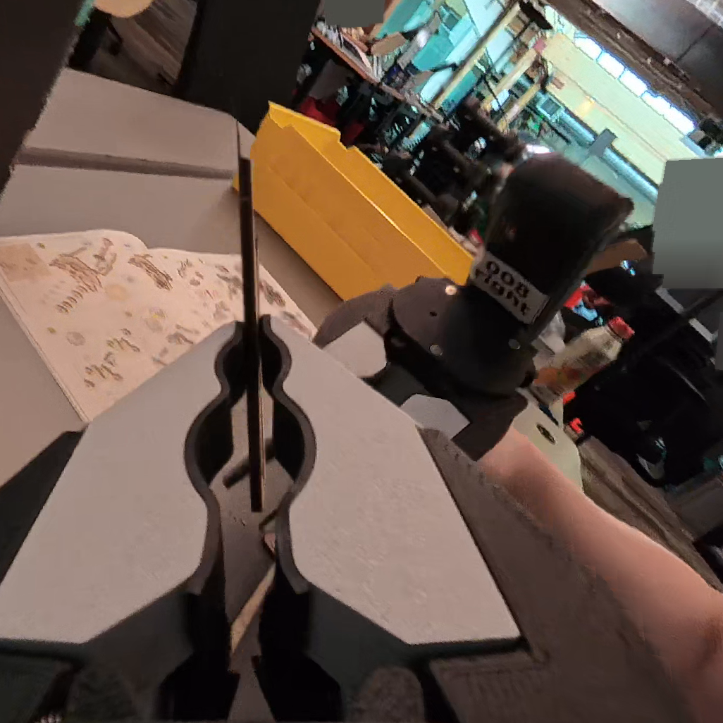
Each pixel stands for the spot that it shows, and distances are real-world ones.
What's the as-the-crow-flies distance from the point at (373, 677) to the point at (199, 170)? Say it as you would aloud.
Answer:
Sixty-seven centimetres
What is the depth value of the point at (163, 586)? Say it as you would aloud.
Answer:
Seven centimetres
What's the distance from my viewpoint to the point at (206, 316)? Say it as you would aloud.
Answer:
Forty-two centimetres
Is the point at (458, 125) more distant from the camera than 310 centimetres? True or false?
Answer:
False
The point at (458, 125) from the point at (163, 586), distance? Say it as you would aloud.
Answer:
One hundred thirty-eight centimetres
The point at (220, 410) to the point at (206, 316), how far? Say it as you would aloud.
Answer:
Thirty-three centimetres
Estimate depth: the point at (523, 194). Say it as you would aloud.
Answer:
Twenty-four centimetres
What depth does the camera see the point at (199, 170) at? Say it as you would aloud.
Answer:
Sixty-five centimetres
